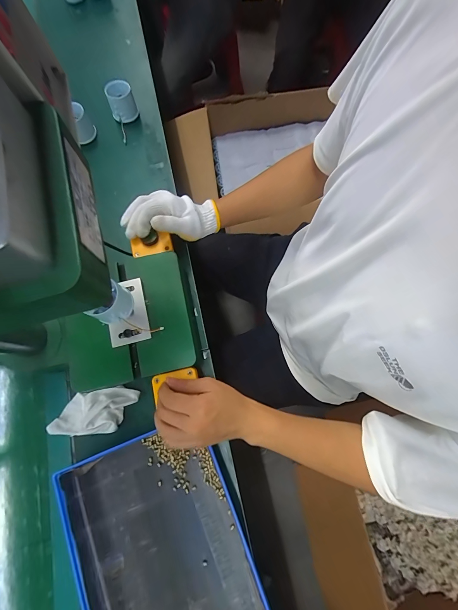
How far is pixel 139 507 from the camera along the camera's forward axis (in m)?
0.432

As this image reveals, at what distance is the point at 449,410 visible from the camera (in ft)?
0.733

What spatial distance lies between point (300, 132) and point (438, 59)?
1.066 metres

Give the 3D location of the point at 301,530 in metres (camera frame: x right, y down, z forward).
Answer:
(0.254, 0.790, 0.973)

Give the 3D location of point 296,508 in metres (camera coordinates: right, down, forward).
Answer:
(0.243, 0.732, 1.001)

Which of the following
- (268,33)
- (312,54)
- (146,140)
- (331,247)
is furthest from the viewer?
(268,33)

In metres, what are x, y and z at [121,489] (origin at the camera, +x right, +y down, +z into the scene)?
(-0.169, 0.290, 0.439)

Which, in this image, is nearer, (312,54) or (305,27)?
(305,27)

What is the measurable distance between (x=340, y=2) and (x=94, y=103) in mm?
950

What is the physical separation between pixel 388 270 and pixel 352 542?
111.0cm

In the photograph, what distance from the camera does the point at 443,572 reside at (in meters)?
0.953

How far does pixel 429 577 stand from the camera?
95.9 cm

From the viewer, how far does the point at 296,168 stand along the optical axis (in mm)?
500

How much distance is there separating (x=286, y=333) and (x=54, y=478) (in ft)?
1.491

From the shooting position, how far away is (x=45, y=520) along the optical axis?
17.39 inches

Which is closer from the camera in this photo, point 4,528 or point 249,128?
point 4,528

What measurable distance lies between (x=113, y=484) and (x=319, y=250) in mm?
476

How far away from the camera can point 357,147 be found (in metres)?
0.279

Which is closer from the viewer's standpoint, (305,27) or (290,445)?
(290,445)

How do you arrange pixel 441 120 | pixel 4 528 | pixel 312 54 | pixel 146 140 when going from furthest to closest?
pixel 312 54, pixel 146 140, pixel 4 528, pixel 441 120

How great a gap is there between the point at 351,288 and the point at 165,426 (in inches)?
10.95

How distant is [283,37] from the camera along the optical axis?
963mm

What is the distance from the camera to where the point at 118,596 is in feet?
1.328
